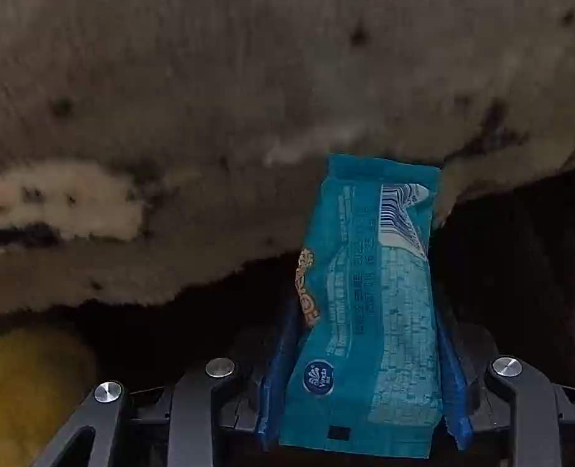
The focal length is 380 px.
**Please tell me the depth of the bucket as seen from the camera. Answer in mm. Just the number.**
Not in frame.

**Give a pixel on a blue snack wrapper, and its distance along the optical axis in mm.**
(370, 296), 101 mm

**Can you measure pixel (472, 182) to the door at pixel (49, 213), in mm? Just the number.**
Not in frame.

